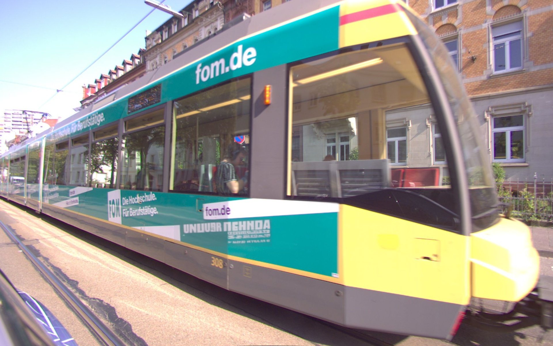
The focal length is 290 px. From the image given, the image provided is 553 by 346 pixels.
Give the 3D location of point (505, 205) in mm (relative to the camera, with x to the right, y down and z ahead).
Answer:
(1372, 189, 1687)

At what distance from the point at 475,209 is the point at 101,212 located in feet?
19.9

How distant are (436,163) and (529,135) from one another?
2015 mm

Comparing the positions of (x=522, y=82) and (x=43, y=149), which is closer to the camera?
(x=522, y=82)

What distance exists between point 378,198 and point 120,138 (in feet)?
15.9

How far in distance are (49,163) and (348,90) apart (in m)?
10.3

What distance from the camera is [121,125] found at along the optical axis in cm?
544

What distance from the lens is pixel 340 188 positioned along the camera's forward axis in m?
2.31

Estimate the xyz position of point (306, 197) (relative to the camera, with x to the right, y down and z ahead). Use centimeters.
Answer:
(32, 23, 264)

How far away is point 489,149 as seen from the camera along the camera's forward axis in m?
3.55

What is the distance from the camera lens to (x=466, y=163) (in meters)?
1.97

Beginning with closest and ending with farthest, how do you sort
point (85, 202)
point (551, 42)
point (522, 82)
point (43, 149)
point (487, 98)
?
point (551, 42) < point (522, 82) < point (487, 98) < point (85, 202) < point (43, 149)

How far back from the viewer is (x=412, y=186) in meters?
2.18

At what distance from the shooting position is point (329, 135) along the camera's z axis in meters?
2.39

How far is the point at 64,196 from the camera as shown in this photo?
7.70 meters

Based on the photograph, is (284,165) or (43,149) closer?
(284,165)

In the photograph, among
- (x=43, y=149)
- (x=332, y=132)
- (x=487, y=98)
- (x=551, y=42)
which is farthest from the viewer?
(x=43, y=149)

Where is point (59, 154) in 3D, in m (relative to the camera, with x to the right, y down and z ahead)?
(-6.12, -0.49, 8.28)

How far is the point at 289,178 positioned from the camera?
2.65m

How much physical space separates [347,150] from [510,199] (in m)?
1.09

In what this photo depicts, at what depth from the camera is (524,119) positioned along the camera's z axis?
320cm

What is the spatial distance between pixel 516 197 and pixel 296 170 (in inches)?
60.1

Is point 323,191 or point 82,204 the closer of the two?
point 323,191
